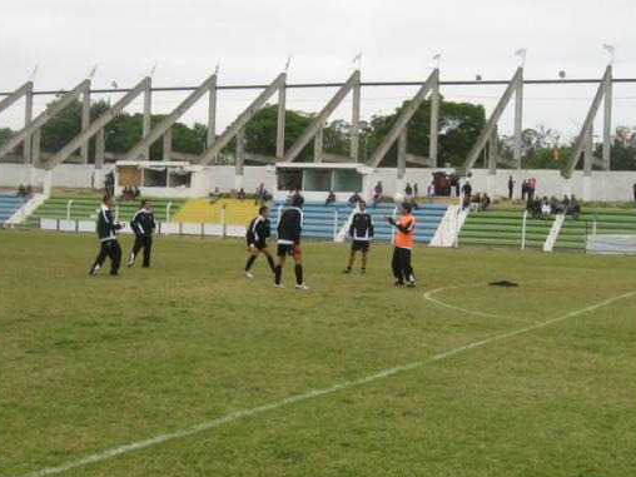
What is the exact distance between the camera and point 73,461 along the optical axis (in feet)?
18.9

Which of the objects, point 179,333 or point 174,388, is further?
point 179,333

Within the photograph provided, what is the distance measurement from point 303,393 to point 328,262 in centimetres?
1976

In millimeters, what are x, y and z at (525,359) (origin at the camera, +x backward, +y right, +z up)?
(-9754, 2120, -1243)

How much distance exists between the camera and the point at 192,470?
5622mm

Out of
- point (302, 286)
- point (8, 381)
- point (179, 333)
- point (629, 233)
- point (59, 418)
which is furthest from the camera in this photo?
point (629, 233)

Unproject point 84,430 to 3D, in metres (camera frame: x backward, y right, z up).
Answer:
(-6.50, -1.57, -1.29)

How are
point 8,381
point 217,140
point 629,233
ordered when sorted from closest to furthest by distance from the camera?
1. point 8,381
2. point 629,233
3. point 217,140

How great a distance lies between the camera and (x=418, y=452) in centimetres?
608

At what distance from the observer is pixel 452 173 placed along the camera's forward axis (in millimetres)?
56449

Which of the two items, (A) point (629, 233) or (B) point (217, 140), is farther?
(B) point (217, 140)

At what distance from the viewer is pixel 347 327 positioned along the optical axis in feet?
39.5

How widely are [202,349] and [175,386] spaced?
1.99 m

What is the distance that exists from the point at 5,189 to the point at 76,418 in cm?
6704

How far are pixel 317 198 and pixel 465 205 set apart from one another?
421 inches

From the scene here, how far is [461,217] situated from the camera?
49175 mm

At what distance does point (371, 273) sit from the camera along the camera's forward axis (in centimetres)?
2260

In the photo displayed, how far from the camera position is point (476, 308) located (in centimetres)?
1471

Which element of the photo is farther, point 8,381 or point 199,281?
point 199,281

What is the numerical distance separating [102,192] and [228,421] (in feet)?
201

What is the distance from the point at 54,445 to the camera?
6.11m

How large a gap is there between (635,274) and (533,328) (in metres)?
13.0

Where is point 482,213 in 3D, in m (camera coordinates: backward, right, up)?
(-49.74, 8.59, 1.31)
